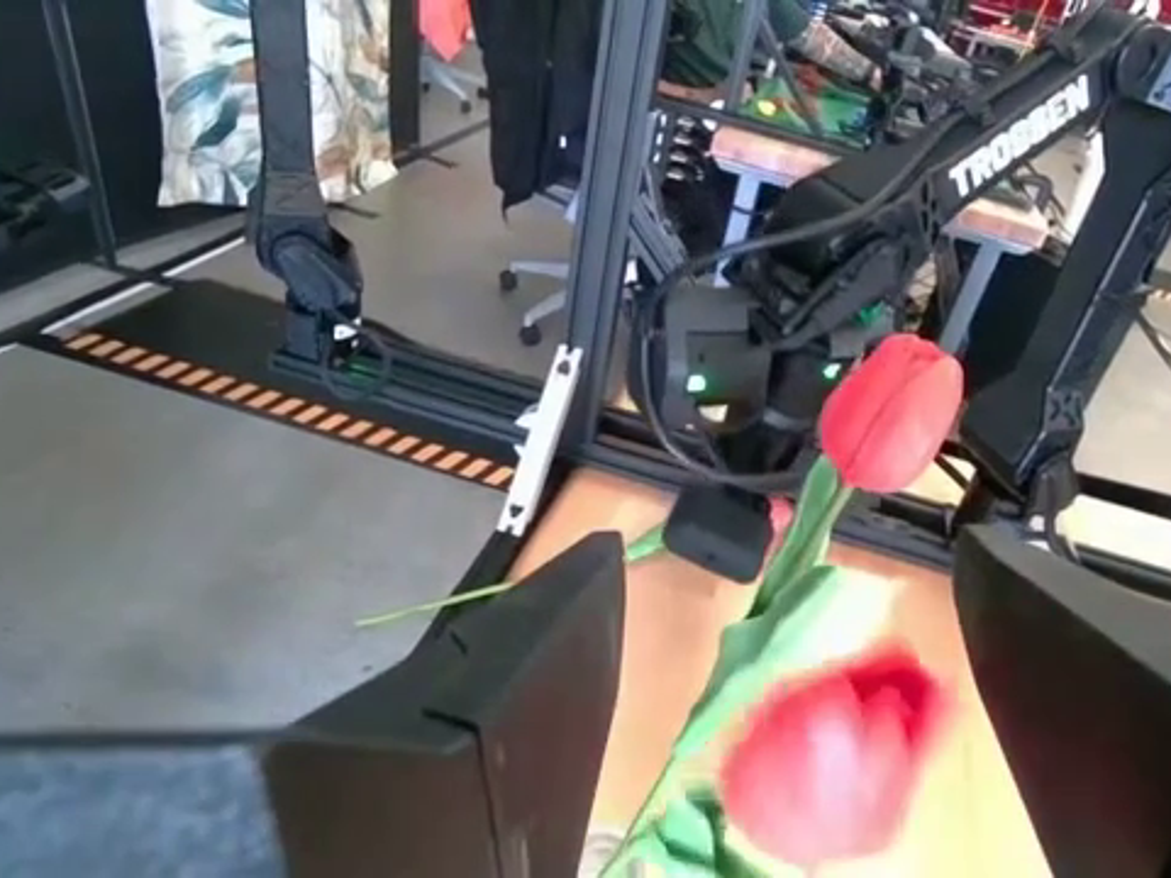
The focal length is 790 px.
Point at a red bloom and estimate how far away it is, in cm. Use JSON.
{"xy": [891, 410], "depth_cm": 22.4}
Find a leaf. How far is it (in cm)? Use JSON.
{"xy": [203, 86], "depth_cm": 254.2}
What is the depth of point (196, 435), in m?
1.979
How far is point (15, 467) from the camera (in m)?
1.769
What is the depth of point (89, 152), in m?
2.359
